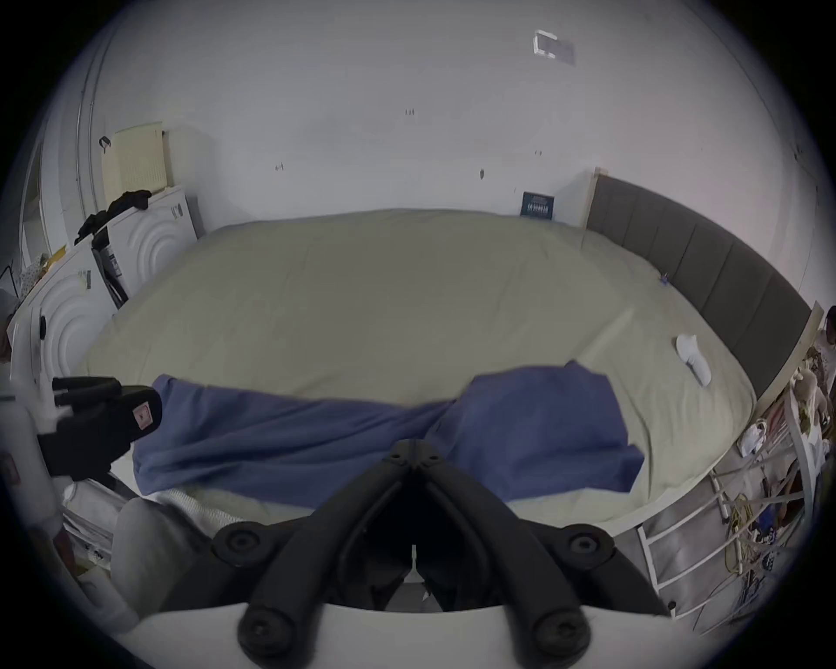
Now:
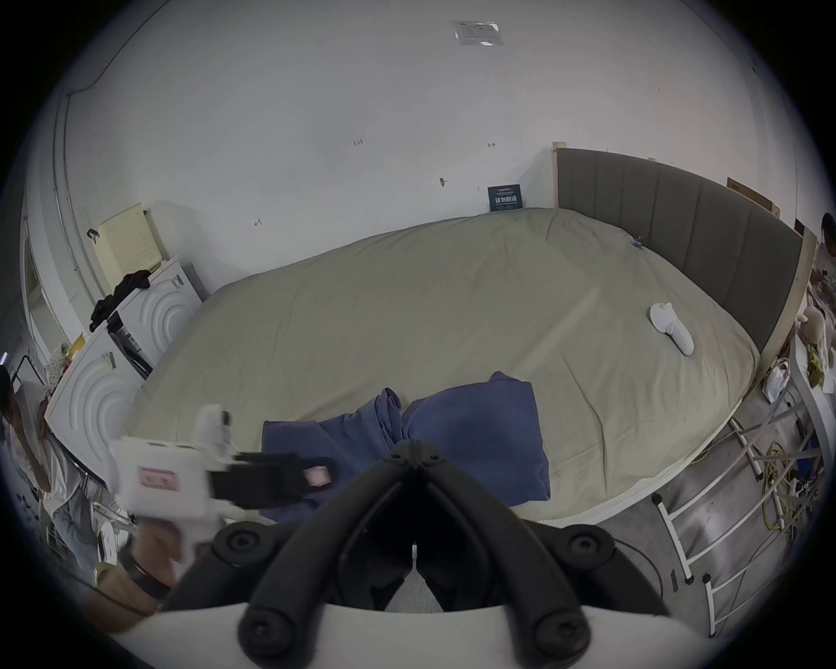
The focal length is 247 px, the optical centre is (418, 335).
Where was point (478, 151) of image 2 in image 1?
[524, 155]
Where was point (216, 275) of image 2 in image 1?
[219, 214]
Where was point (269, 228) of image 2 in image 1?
[290, 175]
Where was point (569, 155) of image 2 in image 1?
[610, 183]
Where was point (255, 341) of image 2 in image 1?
[257, 283]
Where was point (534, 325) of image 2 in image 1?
[582, 327]
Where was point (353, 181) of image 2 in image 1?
[393, 149]
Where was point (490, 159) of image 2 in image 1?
[532, 166]
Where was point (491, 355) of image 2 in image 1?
[546, 347]
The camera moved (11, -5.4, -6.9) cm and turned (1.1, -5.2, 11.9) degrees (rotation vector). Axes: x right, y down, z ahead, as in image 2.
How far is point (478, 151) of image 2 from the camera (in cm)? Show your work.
In image 1: (524, 155)
Lens distortion: too large to triangulate
Depth by eye ≈ 93.5 cm
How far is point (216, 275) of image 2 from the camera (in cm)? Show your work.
In image 1: (219, 214)
Lens distortion: too large to triangulate
Depth by eye ≈ 120.8 cm
